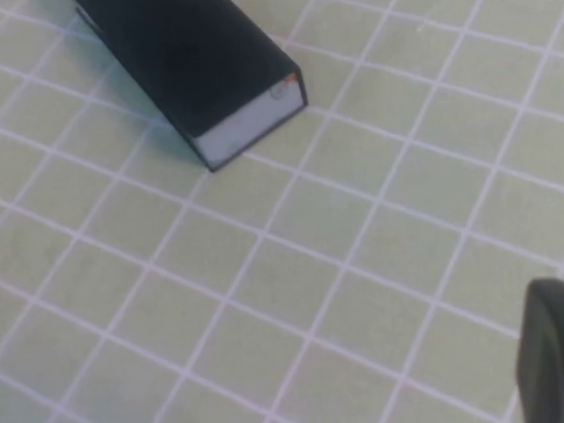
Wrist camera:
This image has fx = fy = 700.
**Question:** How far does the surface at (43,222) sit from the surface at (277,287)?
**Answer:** 14 cm

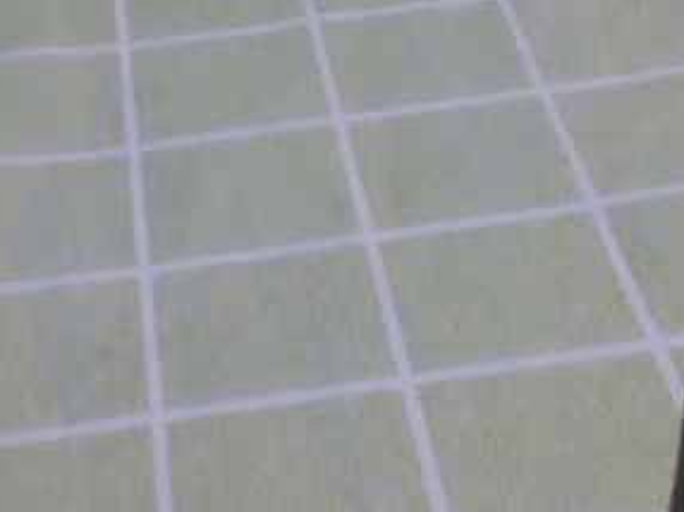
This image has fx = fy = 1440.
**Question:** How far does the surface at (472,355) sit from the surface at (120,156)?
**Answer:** 10 cm

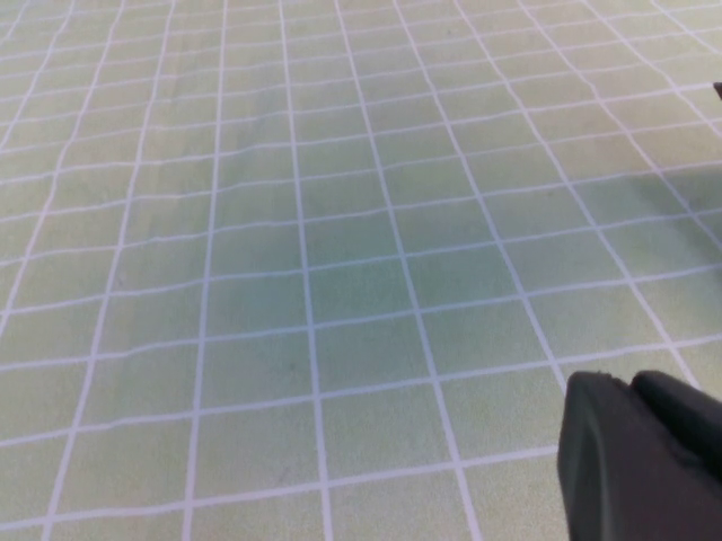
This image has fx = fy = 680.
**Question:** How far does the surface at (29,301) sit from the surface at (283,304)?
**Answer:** 13 cm

